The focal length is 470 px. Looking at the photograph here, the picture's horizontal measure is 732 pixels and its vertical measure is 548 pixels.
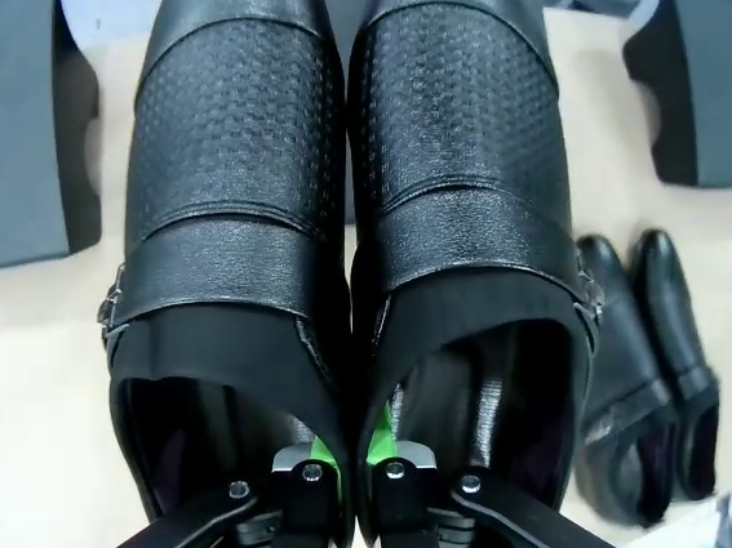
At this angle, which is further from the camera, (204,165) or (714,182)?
(714,182)

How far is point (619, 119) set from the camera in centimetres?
43.2

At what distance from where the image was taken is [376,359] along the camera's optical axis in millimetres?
112

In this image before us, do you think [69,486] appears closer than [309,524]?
No

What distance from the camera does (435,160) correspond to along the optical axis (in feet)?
0.406

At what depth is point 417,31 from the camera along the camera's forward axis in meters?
0.133

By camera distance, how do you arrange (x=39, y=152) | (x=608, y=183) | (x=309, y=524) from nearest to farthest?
(x=309, y=524) → (x=39, y=152) → (x=608, y=183)

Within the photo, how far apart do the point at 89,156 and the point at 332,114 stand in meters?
0.333

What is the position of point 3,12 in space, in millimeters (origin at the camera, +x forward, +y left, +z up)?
(252, 292, 217)

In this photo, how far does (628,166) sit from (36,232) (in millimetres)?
546

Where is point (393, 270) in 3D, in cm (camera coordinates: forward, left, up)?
(11.7, -0.7, 0.1)

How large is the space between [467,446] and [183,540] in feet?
0.291

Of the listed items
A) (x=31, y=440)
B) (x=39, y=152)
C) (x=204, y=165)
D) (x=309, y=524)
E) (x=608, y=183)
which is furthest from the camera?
(x=608, y=183)

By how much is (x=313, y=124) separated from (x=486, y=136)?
51mm

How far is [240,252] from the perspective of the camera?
111 mm

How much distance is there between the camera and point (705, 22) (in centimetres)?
34.0

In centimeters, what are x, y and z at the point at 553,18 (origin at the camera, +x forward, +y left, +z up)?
(42.9, -20.4, 27.9)

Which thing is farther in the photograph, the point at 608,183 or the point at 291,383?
the point at 608,183

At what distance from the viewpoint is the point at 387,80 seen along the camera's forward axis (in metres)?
0.136

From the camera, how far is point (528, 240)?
0.113 metres

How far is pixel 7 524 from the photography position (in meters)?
0.331

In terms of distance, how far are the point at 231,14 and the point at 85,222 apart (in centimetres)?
27.9

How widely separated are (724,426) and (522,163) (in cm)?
55.3
